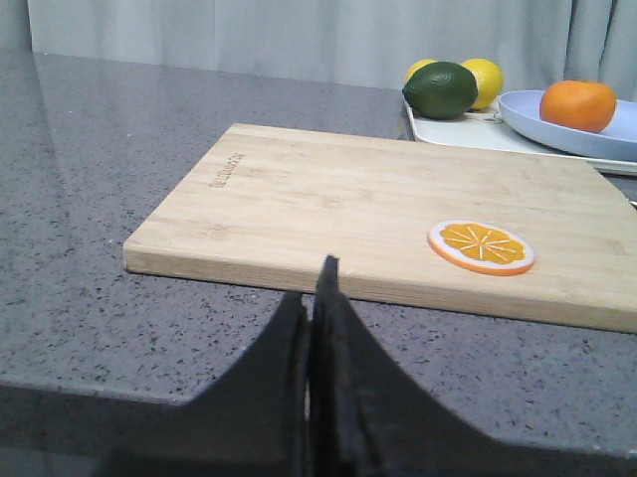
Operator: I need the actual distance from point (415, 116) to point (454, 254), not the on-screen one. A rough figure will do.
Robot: 37 cm
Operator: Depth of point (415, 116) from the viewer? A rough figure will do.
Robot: 60 cm
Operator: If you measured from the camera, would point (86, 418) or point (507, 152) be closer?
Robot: point (86, 418)
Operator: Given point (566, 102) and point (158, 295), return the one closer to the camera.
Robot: point (158, 295)
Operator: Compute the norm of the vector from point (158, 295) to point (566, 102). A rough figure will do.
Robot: 48 cm
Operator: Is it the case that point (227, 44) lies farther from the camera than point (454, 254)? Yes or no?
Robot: yes
